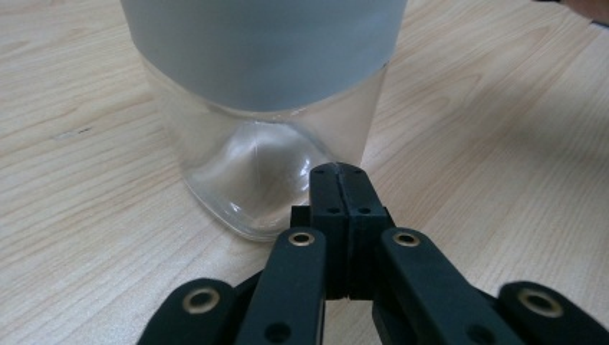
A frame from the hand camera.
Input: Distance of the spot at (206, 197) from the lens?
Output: 21.3 cm
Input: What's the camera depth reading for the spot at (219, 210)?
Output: 20.8 cm
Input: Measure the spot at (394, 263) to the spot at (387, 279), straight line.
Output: 1.1 cm
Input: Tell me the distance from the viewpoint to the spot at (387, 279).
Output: 7.5 cm
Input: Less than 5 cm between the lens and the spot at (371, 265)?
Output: No
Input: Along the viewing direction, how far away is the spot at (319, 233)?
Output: 7.7 cm
